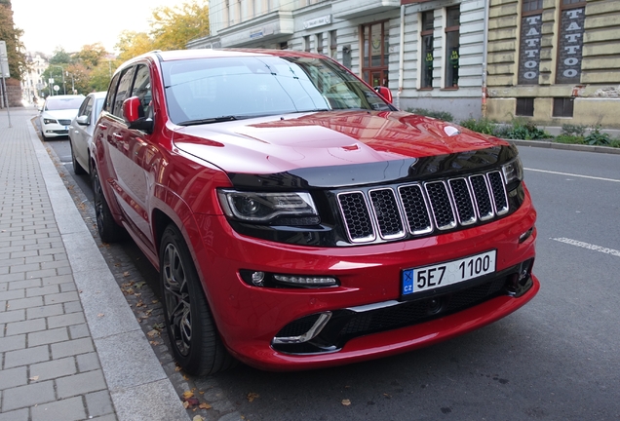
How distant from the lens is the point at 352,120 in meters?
3.69

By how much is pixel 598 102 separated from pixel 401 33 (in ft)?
34.7

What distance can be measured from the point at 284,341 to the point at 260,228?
53 cm

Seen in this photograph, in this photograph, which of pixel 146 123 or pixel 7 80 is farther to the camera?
pixel 7 80

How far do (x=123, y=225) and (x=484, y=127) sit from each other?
14626 millimetres

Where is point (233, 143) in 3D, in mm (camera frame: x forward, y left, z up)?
(3127, 401, 350)

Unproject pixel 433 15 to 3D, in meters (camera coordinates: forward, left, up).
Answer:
(24.75, -5.12, 8.12)

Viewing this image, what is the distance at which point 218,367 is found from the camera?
3.10 meters

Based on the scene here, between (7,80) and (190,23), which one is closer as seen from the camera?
(190,23)

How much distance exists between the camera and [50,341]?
370 centimetres

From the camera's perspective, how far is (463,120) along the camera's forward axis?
2258 cm

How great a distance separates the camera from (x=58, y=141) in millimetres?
19750

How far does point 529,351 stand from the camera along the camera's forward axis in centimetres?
341

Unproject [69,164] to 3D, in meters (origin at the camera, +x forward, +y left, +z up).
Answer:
(13.28, 5.35, 1.03)

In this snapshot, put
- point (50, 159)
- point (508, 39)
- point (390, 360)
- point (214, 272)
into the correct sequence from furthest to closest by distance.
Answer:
point (508, 39) → point (50, 159) → point (390, 360) → point (214, 272)

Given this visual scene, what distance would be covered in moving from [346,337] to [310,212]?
603 mm

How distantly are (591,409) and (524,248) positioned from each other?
0.83 m

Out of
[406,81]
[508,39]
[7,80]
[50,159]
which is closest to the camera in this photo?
[50,159]

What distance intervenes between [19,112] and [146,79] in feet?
176

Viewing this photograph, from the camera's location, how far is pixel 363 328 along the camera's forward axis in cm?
277

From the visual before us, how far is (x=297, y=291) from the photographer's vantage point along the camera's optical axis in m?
2.57

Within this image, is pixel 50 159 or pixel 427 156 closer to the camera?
pixel 427 156

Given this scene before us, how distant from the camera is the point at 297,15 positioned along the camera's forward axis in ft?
114
